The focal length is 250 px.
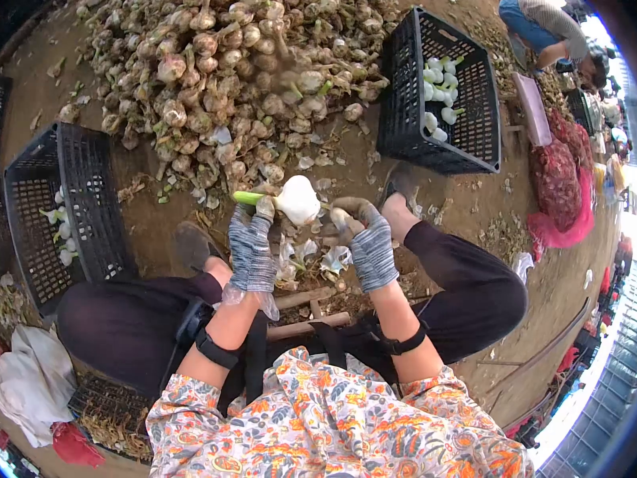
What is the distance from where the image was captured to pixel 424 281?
785mm

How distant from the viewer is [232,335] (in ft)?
0.922

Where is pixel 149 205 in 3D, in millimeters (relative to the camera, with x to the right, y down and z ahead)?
(-456, -95, 546)

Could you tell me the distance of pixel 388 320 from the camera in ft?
1.045

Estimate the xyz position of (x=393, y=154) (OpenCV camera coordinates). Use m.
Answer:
(0.215, -0.235, 0.637)

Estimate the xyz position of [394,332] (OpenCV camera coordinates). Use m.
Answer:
(0.111, 0.131, 0.318)

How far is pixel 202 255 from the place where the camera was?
550 millimetres

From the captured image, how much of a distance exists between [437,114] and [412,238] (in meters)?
0.439

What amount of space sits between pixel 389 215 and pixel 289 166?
0.289 metres

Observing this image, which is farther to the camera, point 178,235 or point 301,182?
point 178,235

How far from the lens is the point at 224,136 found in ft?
1.595

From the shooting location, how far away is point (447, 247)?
1.607 ft

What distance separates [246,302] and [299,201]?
0.139 m

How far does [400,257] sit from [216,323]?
2.010 ft

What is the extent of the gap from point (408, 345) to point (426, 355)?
3.6 centimetres

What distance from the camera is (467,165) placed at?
56.3cm

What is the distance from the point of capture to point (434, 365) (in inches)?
12.12

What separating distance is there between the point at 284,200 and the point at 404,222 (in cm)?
37.0

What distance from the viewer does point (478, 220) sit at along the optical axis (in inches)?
31.47
